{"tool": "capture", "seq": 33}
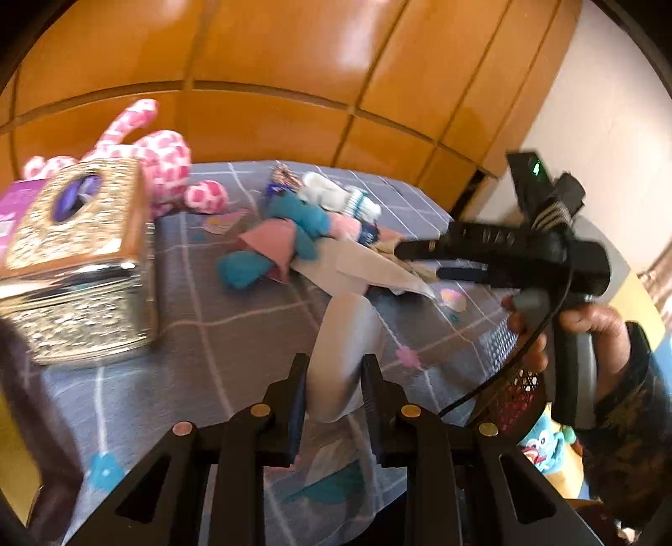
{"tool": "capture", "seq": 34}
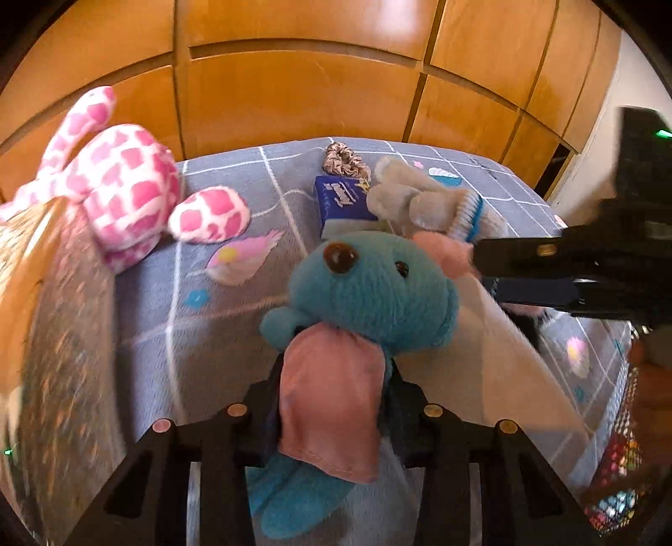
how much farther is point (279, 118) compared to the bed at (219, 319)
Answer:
0.167 m
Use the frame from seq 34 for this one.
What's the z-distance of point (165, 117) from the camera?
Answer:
0.239 m
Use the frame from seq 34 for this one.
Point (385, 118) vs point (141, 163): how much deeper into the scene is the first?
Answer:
0.272 m
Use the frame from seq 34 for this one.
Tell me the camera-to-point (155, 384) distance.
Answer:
0.121 m
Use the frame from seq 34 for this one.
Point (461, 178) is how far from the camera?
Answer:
0.360 m
